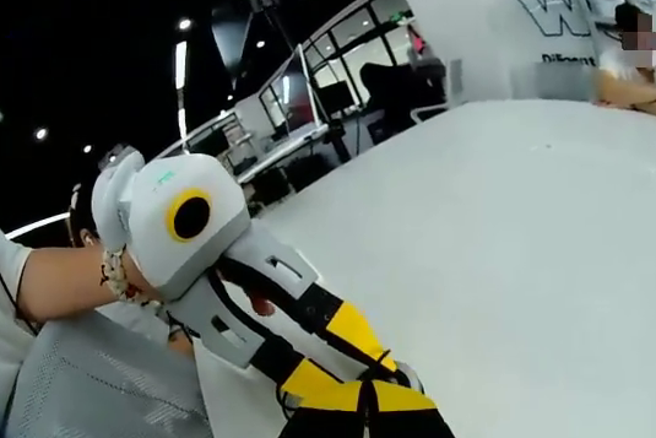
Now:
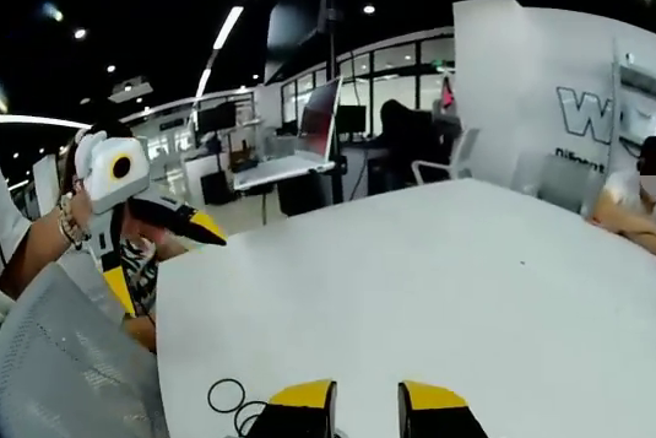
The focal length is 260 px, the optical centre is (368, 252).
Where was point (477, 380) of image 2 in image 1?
[549, 261]
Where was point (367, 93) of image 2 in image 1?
[342, 70]
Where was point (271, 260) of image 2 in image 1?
[294, 230]
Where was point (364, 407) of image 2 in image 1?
[428, 330]
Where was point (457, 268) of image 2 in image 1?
[484, 169]
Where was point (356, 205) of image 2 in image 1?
[365, 157]
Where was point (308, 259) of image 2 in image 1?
[330, 214]
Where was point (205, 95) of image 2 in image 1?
[190, 133]
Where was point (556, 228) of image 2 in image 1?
[568, 115]
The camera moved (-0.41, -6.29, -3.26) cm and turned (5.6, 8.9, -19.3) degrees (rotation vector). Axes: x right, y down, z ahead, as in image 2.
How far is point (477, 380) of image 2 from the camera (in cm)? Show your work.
Match in image 1: (549, 261)
Lens distortion: too large to triangulate
Depth by eye ≈ 23.1 cm
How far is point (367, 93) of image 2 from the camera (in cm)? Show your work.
Match in image 1: (342, 70)
Lens distortion: too large to triangulate
Depth by eye ≈ 363.2 cm
